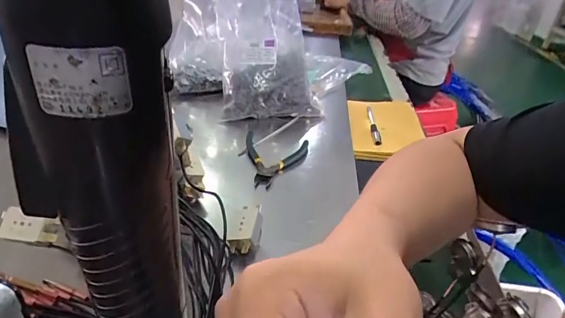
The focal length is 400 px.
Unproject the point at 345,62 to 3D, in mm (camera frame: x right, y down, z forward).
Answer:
(145, -223, 916)

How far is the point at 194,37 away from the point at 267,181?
424 millimetres

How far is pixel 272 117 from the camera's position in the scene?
684mm

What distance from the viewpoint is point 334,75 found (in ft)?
2.823

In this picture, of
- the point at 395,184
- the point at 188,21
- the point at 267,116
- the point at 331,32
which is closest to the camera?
the point at 395,184

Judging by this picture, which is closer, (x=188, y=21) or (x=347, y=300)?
(x=347, y=300)

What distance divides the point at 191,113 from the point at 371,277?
2.029ft

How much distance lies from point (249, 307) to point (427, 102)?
1562mm

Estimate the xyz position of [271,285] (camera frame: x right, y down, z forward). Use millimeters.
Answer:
(-4, 46, 145)

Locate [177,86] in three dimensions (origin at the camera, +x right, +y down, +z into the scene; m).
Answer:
(-0.193, -0.132, 0.731)

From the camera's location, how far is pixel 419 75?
1474 mm

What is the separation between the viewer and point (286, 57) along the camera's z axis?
2.426 feet

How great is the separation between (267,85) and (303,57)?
144mm

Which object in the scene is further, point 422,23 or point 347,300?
point 422,23

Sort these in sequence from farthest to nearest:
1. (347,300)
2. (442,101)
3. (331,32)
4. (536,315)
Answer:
(442,101), (331,32), (536,315), (347,300)

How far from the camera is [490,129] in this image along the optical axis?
352 millimetres

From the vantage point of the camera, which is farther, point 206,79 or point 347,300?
point 206,79

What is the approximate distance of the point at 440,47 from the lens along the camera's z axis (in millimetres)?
1440

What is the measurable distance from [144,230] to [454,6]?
148.0 cm

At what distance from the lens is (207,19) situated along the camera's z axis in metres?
0.731

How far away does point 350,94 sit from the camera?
2.841 feet

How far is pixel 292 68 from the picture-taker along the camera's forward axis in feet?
2.239

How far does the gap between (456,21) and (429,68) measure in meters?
0.183
